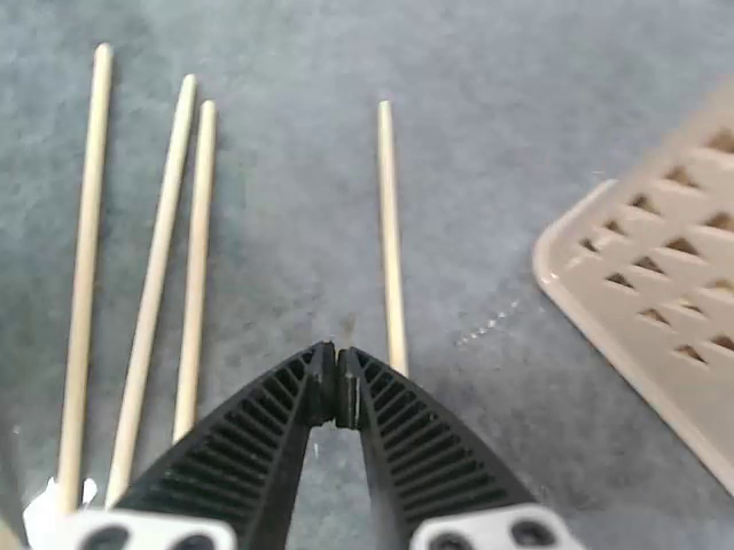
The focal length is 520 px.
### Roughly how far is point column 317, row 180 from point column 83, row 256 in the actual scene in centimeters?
9.1 centimetres.

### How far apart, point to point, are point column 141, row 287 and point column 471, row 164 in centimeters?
14.2 centimetres.

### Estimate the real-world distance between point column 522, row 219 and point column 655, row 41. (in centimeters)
13.5 centimetres.

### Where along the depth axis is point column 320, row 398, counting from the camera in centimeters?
11.9 centimetres.

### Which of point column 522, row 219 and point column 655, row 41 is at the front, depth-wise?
Point column 522, row 219.

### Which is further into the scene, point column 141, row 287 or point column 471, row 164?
Point column 471, row 164.

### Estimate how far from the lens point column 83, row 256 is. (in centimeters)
18.7 centimetres.

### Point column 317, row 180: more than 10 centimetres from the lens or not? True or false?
True.

